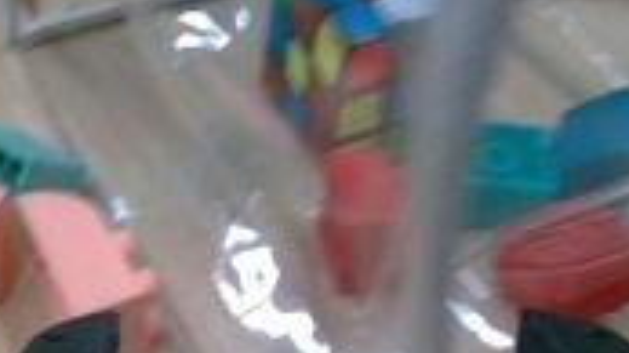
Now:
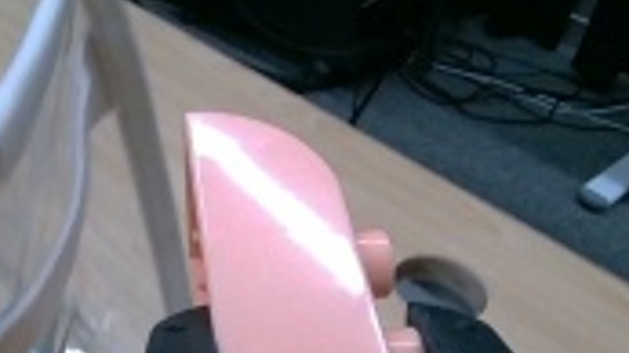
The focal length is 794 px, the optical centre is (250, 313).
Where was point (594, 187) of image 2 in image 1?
out of view
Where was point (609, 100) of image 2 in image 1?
out of view
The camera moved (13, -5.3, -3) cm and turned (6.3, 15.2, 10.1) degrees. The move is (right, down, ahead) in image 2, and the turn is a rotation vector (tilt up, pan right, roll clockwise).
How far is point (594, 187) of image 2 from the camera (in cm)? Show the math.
Same point in image 1: out of view, so can't triangulate
Depth ≈ 159.1 cm
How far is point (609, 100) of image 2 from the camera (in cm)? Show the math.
Same point in image 1: out of view, so can't triangulate
Depth ≈ 190.3 cm
